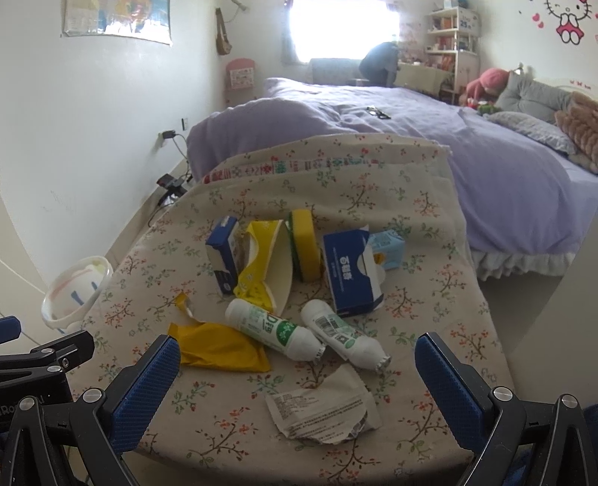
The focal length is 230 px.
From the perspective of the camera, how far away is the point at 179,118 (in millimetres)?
1435

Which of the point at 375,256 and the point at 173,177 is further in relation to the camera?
the point at 173,177

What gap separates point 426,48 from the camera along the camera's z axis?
201.6 centimetres

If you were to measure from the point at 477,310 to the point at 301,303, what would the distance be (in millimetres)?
263

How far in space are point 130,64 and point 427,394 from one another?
1502mm

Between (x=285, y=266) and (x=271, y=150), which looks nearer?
(x=285, y=266)

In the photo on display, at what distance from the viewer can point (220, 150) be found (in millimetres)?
454

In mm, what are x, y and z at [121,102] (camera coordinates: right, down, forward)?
(-784, -639, 800)

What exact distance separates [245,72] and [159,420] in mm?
3025

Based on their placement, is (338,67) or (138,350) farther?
(338,67)

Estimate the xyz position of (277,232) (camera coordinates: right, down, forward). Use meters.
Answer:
(-0.030, -0.022, 0.337)

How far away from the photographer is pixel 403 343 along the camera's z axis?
0.950ft

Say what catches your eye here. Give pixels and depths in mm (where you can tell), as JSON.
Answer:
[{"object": "purple bed", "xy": [449, 149], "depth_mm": 444}, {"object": "yellow wrapper", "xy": [221, 345], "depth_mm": 272}, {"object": "yellow bag", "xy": [264, 254], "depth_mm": 321}, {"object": "torn paper", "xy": [321, 406], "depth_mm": 229}, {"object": "white bin", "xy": [75, 295]}]

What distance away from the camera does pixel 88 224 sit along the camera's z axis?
684mm

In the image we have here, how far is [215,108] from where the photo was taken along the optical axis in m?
2.179

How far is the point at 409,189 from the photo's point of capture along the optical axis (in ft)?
1.414

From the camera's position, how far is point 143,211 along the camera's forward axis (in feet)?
3.540

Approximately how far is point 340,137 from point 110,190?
0.919m
